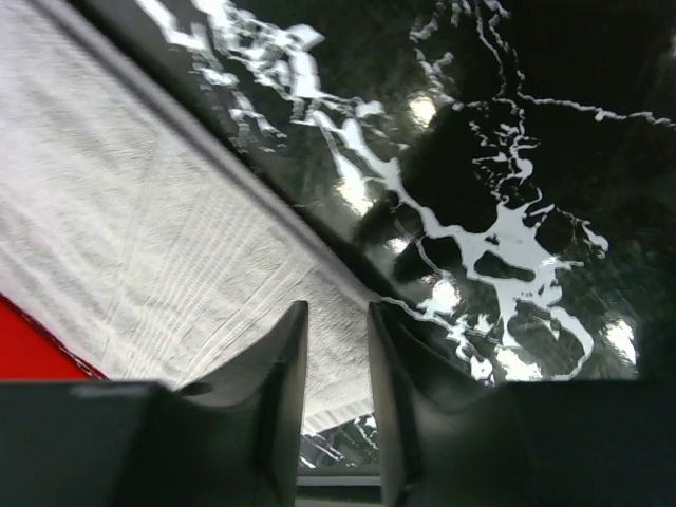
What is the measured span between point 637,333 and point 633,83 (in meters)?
0.07

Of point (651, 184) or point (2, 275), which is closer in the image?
point (651, 184)

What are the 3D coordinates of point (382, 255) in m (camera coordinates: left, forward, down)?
(-0.014, 0.147, -0.001)

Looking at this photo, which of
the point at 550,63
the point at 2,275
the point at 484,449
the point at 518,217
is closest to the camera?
the point at 484,449

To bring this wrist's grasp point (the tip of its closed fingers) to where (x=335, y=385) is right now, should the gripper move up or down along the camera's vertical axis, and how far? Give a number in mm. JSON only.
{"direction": "down", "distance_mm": 46}

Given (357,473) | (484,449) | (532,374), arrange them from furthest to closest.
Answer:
(357,473) → (532,374) → (484,449)

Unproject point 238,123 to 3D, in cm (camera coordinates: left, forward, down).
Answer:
(3.6, 14.2, -4.6)

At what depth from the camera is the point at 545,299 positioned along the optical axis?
0.416 feet

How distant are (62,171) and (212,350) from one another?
0.13 metres

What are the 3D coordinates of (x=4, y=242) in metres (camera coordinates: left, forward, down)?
(0.267, 0.323, -0.012)

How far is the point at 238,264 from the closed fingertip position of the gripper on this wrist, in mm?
65

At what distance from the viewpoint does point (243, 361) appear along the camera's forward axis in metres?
0.09

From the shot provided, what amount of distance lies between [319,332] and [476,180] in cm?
10.8

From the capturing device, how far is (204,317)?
23.3 centimetres

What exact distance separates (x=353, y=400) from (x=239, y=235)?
0.10 m

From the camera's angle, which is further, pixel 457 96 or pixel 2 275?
pixel 2 275

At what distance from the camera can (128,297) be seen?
0.27 meters

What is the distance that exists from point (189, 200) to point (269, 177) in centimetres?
5.0

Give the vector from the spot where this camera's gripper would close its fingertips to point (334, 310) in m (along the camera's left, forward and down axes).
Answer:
(0.002, 0.028, 0.003)

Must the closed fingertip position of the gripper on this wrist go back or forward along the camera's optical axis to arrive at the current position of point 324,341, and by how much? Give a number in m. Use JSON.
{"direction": "forward", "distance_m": 0.047}

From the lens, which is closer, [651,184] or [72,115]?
[651,184]

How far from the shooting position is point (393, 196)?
0.428 ft

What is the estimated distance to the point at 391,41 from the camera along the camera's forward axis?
103mm

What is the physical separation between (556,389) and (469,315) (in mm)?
115

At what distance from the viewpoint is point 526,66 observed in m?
0.09

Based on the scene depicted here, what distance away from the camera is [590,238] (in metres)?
0.11

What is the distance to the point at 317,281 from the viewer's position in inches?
6.76
